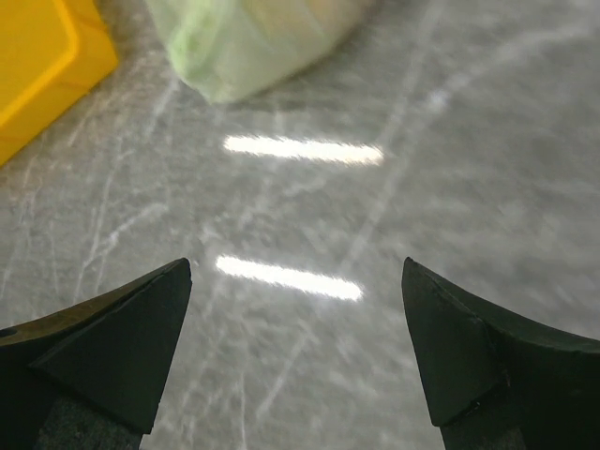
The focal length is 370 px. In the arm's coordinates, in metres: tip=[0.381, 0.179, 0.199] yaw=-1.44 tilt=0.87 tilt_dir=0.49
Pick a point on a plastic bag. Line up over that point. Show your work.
Plastic bag: pixel (232, 49)
Where the gripper would land: (384, 229)
Offset right in the image ≈ -0.102 m
Offset up in the image ≈ 0.139 m
Image right, in the arm's axes = (cos(yaw), sin(yaw)) = (cos(-1.44), sin(-1.44)) = (0.130, -0.991)
Image up, in the arm's axes = (-sin(yaw), cos(yaw)) = (0.991, 0.130)
Move = offset right × image right + offset up × image up = -0.102 × (0.130, -0.991) + 0.139 × (0.991, 0.130) = (0.124, 0.119) m
Target = tip + move = (0.381, 0.179) + (0.124, 0.119) = (0.505, 0.298) m
Length of the move = √(0.124² + 0.119²) = 0.172 m
Lined up before moving (within 0.02 m)? 0.172 ≥ 0.02, so no
